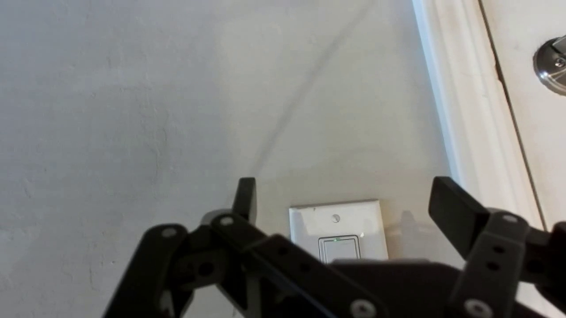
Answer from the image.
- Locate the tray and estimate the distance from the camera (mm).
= tray not found
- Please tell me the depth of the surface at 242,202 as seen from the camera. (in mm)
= 130
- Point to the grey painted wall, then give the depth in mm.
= 177,111, 329 mm
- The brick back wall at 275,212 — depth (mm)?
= not found
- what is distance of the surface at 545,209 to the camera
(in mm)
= 282
